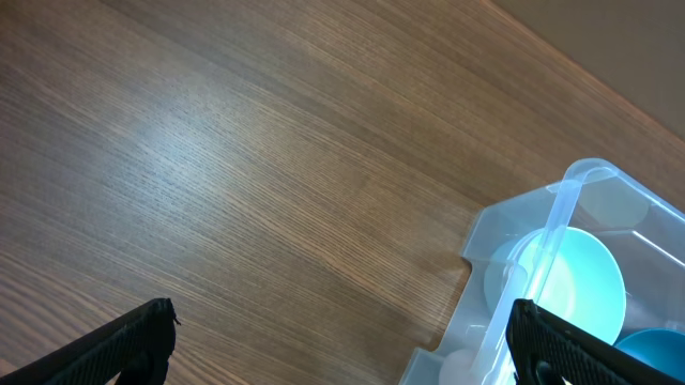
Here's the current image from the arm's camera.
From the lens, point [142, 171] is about twelve inches away.
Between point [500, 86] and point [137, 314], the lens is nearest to point [137, 314].
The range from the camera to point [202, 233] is twelve inches.
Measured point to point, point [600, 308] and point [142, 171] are eighteen inches apart.
